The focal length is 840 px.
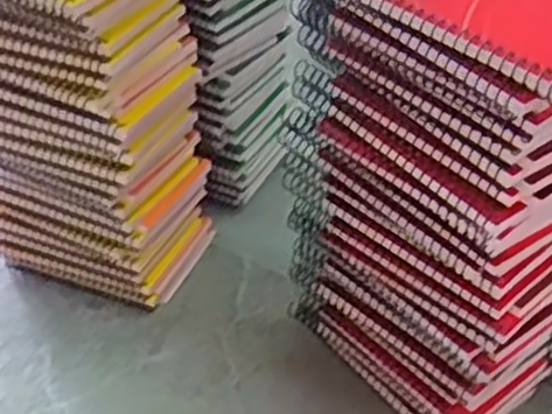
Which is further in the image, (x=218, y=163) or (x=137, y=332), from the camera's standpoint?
(x=218, y=163)

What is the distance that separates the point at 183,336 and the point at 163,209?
90 mm

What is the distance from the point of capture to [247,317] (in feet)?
1.97

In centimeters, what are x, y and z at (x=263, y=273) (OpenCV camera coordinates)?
(-0.9, 5.0, 63.9)

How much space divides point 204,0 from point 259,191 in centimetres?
18.4

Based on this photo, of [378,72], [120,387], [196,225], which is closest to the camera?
[378,72]

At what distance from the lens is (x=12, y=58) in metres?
0.52

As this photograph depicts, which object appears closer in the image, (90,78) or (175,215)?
(90,78)

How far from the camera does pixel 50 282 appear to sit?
63.8cm

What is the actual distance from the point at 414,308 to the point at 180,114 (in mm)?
217

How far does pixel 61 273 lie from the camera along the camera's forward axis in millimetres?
631

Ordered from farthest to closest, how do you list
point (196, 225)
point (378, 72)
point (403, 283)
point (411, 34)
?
point (196, 225) > point (403, 283) > point (378, 72) > point (411, 34)

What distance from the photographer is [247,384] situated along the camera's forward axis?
56.4cm

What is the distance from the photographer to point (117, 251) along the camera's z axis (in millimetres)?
584

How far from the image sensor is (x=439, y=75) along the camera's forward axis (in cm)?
37.6

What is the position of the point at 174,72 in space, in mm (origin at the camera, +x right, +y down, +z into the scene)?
(-66, -88, 560)

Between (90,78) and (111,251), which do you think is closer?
(90,78)

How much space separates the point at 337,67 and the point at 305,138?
0.06m

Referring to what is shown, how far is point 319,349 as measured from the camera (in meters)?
0.58

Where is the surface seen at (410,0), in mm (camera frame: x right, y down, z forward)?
(61, -94, 381)

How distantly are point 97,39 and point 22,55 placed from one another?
6.0 cm

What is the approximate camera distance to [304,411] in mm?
549

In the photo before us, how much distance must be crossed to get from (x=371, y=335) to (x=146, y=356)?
15.7 cm
